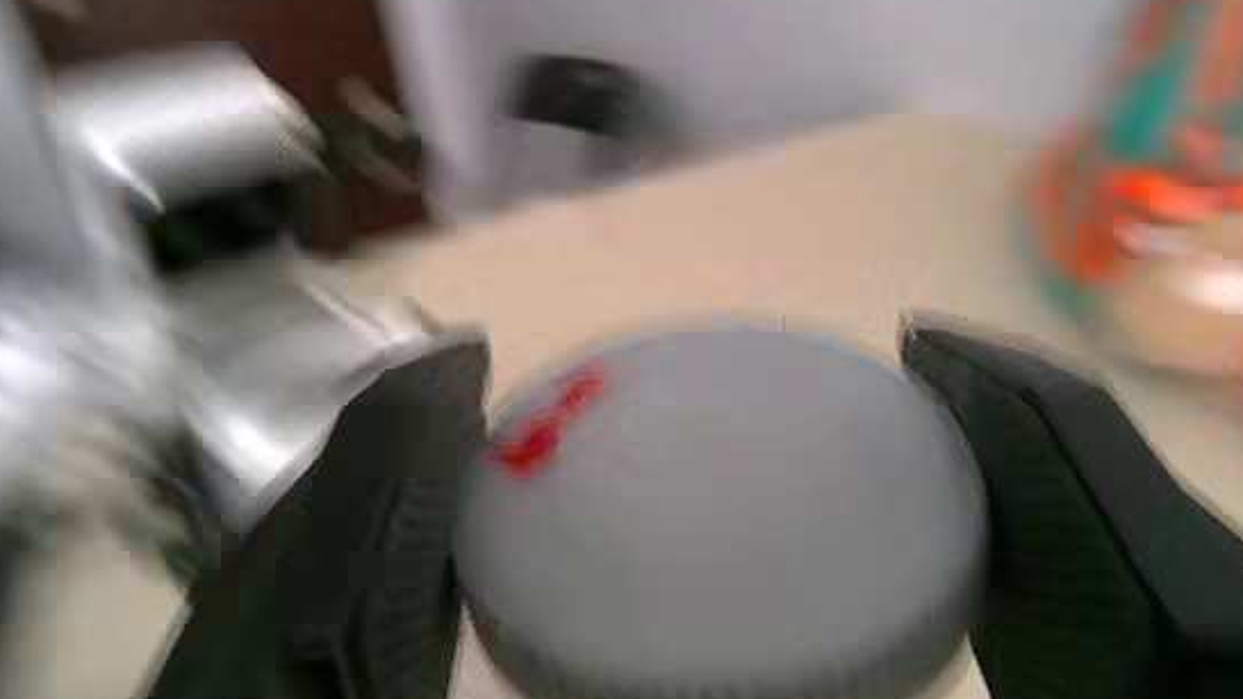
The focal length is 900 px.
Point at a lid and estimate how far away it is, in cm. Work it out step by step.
Position in the image: (720, 527)
Edge pixels: (458, 544), (986, 544)
Size in pixels = 986 - 458 = 528 px
Real size ≈ 4.5 cm
Distance from the camera = focal length × real size / size in pixels = 900 × 4.5 / 528 = 7.7 cm
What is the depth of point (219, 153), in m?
0.186
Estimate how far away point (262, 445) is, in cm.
19.5
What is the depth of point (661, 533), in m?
0.077
